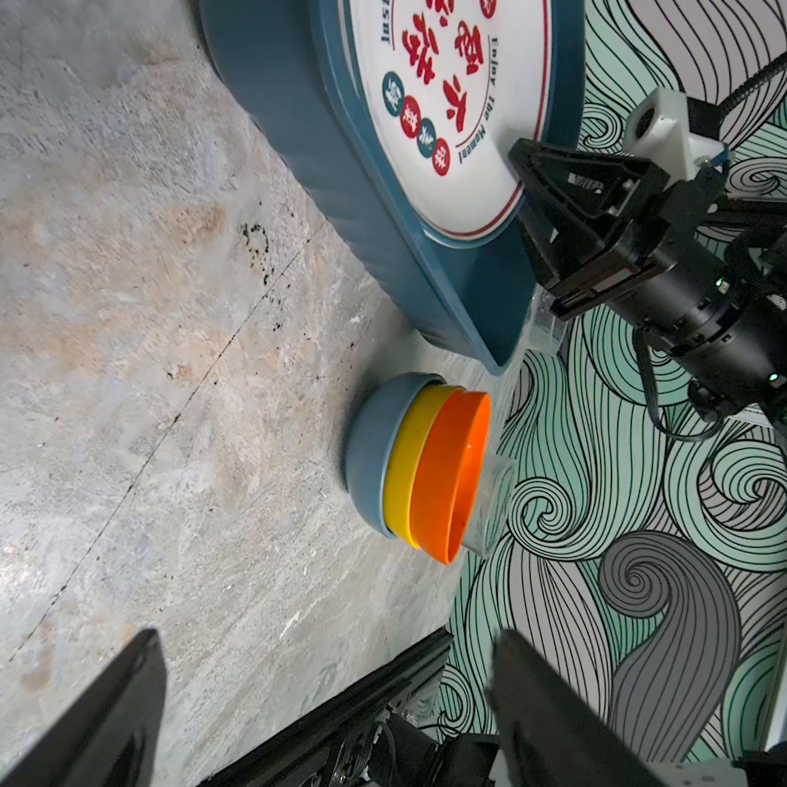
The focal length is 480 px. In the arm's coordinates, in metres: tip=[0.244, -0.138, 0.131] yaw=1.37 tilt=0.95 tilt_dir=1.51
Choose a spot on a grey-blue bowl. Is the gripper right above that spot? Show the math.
Grey-blue bowl: pixel (378, 418)
Where the gripper would land: (18, 457)
Gap right in the picture ≈ 0.203 m
Gap up in the picture ≈ -0.057 m (measured parallel to the ground, though from here the point appears above the landing spot)
Picture right, in the arm's axes = (cos(yaw), sin(yaw)) = (cos(1.37), sin(1.37)) = (0.199, 0.980)
Picture up, in the arm's axes = (-sin(yaw), cos(yaw)) = (-0.980, 0.199)
Move = gap right · picture right + gap up · picture up = 0.203 · (0.199, 0.980) + (-0.057) · (-0.980, 0.199) = (0.096, 0.188) m
Target = tip + move = (0.244, -0.138) + (0.096, 0.188) = (0.340, 0.050) m
Length of the move = √(0.096² + 0.188²) = 0.211 m
Lined up (within 0.02 m)? 0.211 ≥ 0.02, so no
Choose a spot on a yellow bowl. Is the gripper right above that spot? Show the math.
Yellow bowl: pixel (426, 406)
Where the gripper would land: (18, 457)
Gap right in the picture ≈ 0.216 m
Gap up in the picture ≈ -0.046 m (measured parallel to the ground, though from here the point appears above the landing spot)
Picture right, in the arm's axes = (cos(yaw), sin(yaw)) = (cos(1.37), sin(1.37)) = (0.199, 0.980)
Picture up, in the arm's axes = (-sin(yaw), cos(yaw)) = (-0.980, 0.199)
Move = gap right · picture right + gap up · picture up = 0.216 · (0.199, 0.980) + (-0.046) · (-0.980, 0.199) = (0.088, 0.203) m
Target = tip + move = (0.244, -0.138) + (0.088, 0.203) = (0.332, 0.065) m
Length of the move = √(0.088² + 0.203²) = 0.221 m
Lined up (within 0.02 m)? 0.221 ≥ 0.02, so no
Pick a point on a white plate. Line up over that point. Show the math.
White plate: pixel (450, 34)
Where the gripper would land: (18, 457)
Gap right in the picture ≈ 0.239 m
Gap up in the picture ≈ 0.156 m
Picture right, in the arm's axes = (cos(yaw), sin(yaw)) = (cos(1.37), sin(1.37)) = (0.199, 0.980)
Picture up, in the arm's axes = (-sin(yaw), cos(yaw)) = (-0.980, 0.199)
Move = gap right · picture right + gap up · picture up = 0.239 · (0.199, 0.980) + 0.156 · (-0.980, 0.199) = (-0.105, 0.265) m
Target = tip + move = (0.244, -0.138) + (-0.105, 0.265) = (0.139, 0.127) m
Length of the move = √((-0.105)² + 0.265²) = 0.285 m
Already lined up (within 0.02 m)? 0.285 ≥ 0.02, so no
